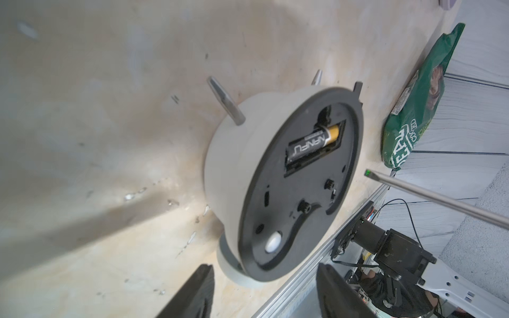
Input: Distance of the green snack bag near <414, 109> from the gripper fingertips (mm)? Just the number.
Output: 389
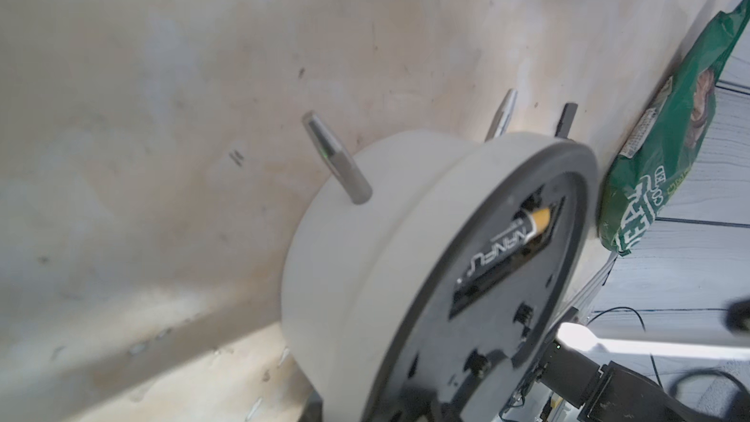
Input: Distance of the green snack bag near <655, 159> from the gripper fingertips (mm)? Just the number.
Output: 373
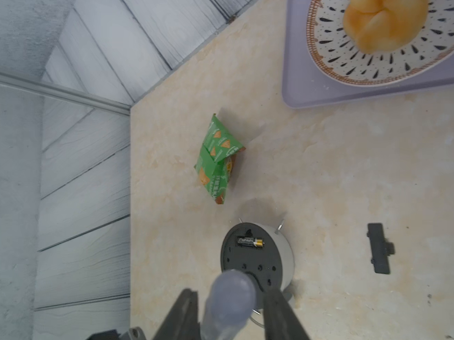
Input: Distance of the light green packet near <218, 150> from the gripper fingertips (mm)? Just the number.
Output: 332
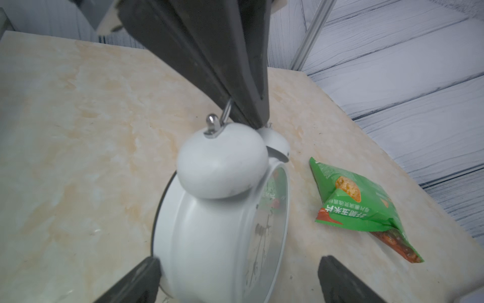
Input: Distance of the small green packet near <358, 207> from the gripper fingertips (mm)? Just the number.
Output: 168
